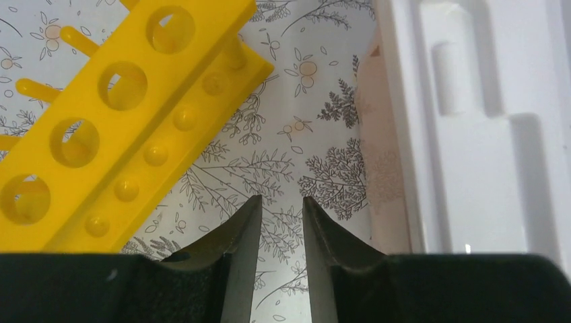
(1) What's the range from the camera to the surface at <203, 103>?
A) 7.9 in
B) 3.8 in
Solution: A) 7.9 in
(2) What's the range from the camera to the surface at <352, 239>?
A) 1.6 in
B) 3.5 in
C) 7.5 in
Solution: B) 3.5 in
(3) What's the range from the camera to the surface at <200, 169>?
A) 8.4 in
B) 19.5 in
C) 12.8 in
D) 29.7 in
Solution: A) 8.4 in
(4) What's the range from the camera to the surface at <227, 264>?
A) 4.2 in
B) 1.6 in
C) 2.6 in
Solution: C) 2.6 in
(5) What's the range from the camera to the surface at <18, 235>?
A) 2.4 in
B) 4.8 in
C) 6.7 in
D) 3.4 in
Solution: B) 4.8 in
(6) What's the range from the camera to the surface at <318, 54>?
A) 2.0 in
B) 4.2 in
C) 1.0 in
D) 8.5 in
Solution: D) 8.5 in
